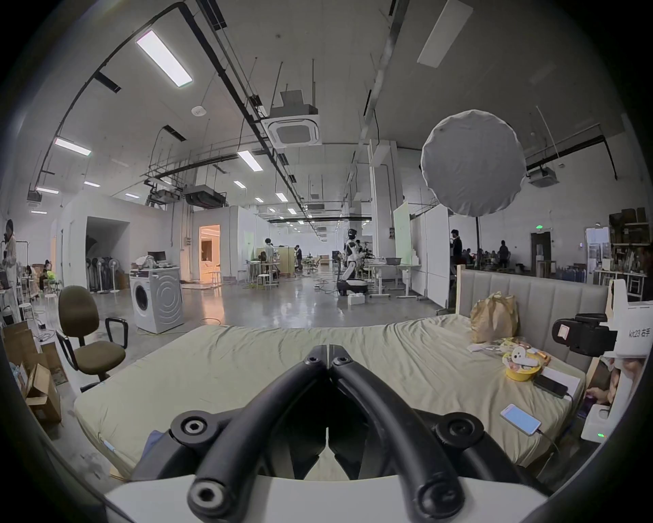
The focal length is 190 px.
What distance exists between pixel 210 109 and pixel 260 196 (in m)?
4.429

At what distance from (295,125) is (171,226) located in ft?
21.492

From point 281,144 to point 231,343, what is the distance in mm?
3797

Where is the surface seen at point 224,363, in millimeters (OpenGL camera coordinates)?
(-471, -467, -736)

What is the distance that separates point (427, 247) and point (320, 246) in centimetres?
511.0

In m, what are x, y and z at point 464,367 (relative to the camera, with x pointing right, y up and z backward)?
(0.590, -0.450, -0.609)

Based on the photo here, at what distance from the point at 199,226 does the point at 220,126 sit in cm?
394.6

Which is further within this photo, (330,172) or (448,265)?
(330,172)

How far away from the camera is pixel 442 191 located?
4.109 feet

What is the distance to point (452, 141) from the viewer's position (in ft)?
3.152

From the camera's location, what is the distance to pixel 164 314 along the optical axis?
1.912 meters

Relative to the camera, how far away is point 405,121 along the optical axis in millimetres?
4712

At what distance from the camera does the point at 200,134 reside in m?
4.583

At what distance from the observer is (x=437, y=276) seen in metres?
3.089

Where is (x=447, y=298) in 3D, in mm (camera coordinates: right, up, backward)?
(1932, -577, -2671)

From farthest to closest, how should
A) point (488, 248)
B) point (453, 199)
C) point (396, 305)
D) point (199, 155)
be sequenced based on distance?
point (488, 248) > point (199, 155) > point (396, 305) > point (453, 199)

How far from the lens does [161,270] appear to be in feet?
6.309

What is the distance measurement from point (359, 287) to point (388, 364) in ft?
11.738

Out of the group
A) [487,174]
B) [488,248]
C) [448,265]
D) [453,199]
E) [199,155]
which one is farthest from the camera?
[488,248]

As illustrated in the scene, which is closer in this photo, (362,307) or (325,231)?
(362,307)

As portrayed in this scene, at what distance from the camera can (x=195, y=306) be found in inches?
136.35

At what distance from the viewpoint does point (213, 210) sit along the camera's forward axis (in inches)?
266.32

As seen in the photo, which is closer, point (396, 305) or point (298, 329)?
point (298, 329)
